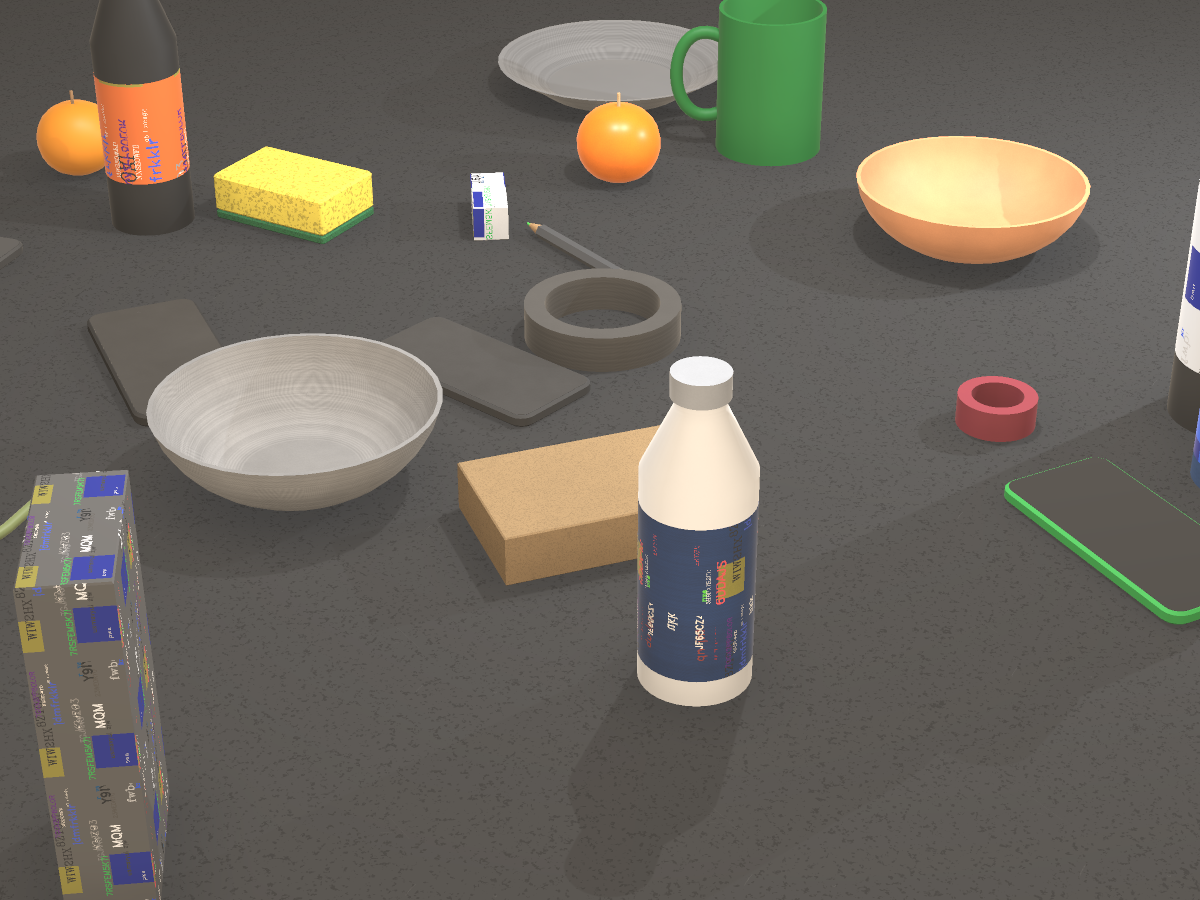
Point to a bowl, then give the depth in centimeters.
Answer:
(295,418), 133.6 centimeters

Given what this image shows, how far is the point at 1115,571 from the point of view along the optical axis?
1191mm

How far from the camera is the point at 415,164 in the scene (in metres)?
1.701

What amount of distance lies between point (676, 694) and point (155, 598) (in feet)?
0.963

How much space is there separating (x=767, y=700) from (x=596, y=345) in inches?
14.20

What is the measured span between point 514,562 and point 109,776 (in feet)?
1.044

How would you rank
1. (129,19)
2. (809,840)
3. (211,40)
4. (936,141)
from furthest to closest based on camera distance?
(211,40), (936,141), (129,19), (809,840)

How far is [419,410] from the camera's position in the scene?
1302 mm

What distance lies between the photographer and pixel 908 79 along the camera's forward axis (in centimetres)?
185.7

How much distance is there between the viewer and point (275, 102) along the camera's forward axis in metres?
1.815

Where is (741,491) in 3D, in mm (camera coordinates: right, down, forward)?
(67, 20, 1045)

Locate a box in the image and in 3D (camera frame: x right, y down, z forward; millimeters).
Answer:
[556,505], at (-24, 30, 1207)

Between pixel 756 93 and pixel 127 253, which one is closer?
pixel 127 253

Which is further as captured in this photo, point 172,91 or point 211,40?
point 211,40

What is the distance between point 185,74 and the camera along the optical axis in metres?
1.871

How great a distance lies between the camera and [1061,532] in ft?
4.023

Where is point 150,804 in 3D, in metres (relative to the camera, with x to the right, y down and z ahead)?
(-0.196, 0.154, 0.958)

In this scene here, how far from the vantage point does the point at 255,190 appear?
1.583 meters

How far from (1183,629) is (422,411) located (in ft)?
1.477
